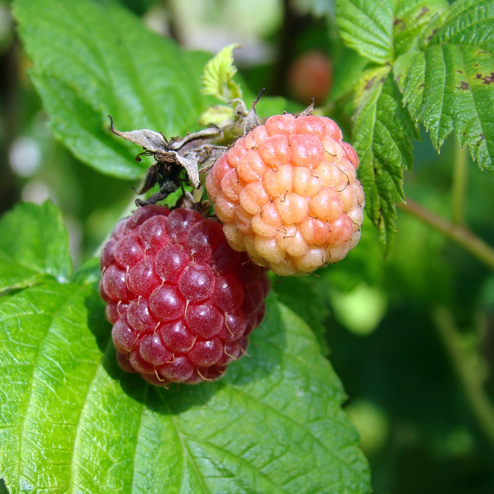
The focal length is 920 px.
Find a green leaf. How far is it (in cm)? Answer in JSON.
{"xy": [382, 148], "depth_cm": 11.2}
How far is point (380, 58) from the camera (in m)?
0.125
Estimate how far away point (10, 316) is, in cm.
11.1
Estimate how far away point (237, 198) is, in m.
0.103
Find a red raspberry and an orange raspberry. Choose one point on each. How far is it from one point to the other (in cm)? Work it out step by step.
Red raspberry: pixel (178, 295), depth ≈ 10.9 cm
Orange raspberry: pixel (289, 194), depth ≈ 10.2 cm
Gap across the image ≈ 1.7 cm
Depth gap = 10.9 - 10.2 = 0.7 cm
Distance = √(gap across the image² + depth gap²) = √(1.7² + 0.7²) = 1.8 cm
